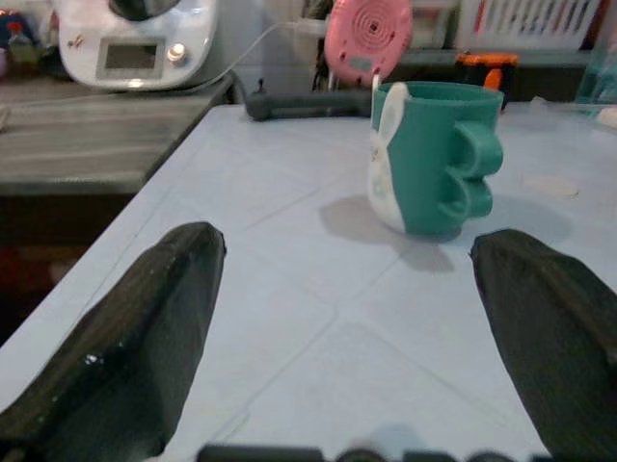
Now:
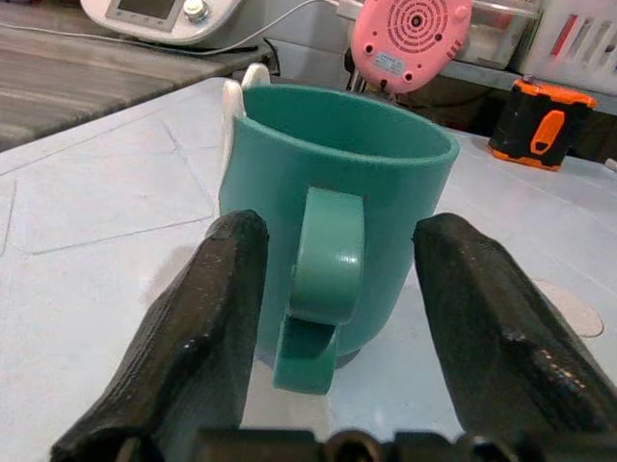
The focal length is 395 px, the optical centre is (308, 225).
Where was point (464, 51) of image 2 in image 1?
[410, 41]
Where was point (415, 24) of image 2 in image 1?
[373, 28]
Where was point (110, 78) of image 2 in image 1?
[149, 125]
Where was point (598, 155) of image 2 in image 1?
[524, 97]
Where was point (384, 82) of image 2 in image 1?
[359, 78]
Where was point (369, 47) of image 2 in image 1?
[343, 53]
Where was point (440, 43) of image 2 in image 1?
[395, 39]
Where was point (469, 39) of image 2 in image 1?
[412, 32]
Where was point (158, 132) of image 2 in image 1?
[229, 152]
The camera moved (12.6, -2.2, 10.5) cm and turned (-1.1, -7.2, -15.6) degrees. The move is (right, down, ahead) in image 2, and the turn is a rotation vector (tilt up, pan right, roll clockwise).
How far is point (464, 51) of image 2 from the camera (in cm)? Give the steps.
Match in image 1: (410, 41)
Lens distortion: small
Without the rotation = (410, 41) rotated by (1.1, 7.2, 15.6) degrees = (516, 66)
Parallax in x = 516 - 464 = 52 px
Pixels from centre = 516 - 308 = 208 px
Depth = (focal length × move right - pixels from centre × move ahead) / parallax = (395 × 12.6 - 208 × 10.5) / 52 = (4977 - 2184) / 52 = 2793 / 52 = 53.7 cm
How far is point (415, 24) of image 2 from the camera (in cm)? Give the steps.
Match in image 1: (373, 28)
Lens distortion: small
Without the rotation = (373, 28) rotated by (1.1, 7.2, 15.6) degrees = (481, 44)
Parallax in x = 481 - 415 = 66 px
Pixels from centre = 481 - 308 = 173 px
Depth = (focal length × move right - pixels from centre × move ahead) / parallax = (395 × 12.6 - 173 × 10.5) / 66 = (4977 - 1816.5) / 66 = 3160.5 / 66 = 47.9 cm
